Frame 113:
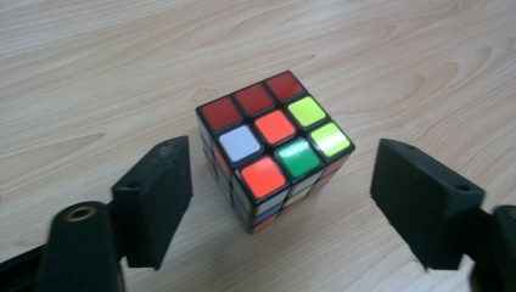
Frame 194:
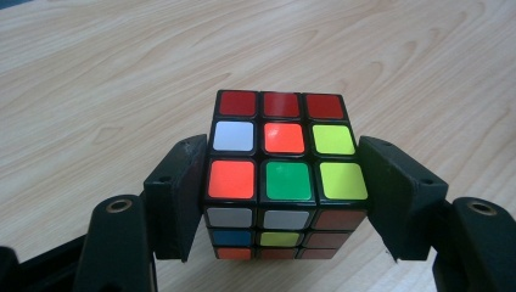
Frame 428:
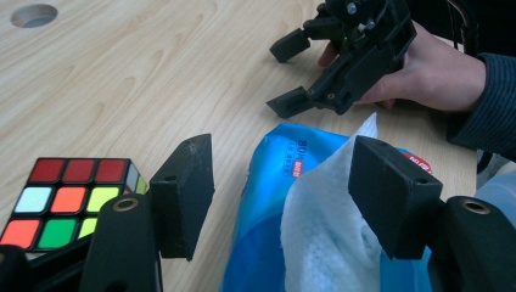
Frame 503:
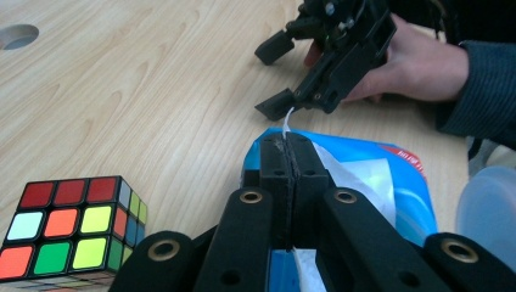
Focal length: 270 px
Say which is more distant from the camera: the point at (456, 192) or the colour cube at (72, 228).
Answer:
The point at (456, 192) sits farther back.
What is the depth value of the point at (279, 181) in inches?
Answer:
Depth: 3.2 inches.
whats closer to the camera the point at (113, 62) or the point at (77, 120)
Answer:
The point at (77, 120) is nearer the lens.
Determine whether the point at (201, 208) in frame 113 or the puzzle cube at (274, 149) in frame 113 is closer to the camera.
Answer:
The puzzle cube at (274, 149) in frame 113 is in front.
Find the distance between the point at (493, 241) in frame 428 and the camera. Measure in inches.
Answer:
Maybe 2.2 inches.
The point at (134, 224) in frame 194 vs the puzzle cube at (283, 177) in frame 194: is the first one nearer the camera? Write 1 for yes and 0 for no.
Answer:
1
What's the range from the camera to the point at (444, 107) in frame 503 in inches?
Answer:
Looks like 10.3 inches.
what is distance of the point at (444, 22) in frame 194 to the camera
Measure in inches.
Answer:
Looks like 10.3 inches.
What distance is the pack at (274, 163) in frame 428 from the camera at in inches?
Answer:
Depth: 6.4 inches.
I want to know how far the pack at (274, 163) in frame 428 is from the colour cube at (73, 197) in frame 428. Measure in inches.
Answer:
Estimated: 4.6 inches.
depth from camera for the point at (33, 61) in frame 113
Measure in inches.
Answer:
8.0 inches, roughly.
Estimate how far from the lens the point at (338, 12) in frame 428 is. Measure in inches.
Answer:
7.6 inches or so.
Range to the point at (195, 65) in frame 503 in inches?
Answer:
The depth is 11.9 inches.
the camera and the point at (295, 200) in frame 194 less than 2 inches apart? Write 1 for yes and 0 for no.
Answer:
0
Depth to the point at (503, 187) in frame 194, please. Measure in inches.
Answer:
It's roughly 6.8 inches from the lens.
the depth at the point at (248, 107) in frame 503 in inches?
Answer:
Roughly 10.7 inches.
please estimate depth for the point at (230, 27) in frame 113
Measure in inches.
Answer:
Roughly 9.4 inches from the viewpoint.
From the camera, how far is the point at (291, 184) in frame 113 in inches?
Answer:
Somewhere near 4.4 inches.
